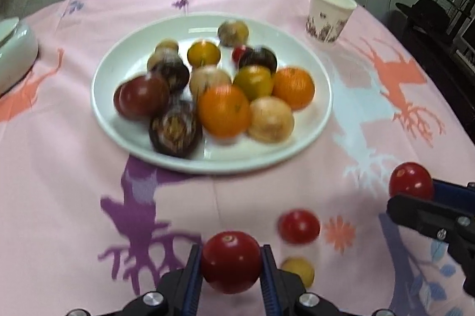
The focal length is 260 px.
Query: What's the grasp width for the small round red tomato at pixel <230, 264> (millimeters)?
Result: 27
Query: When you look at this picture and think about how far things are from the camera, which would you say is nearer, the white plate at pixel <125, 61> or the small round red tomato at pixel <230, 264>?
Result: small round red tomato
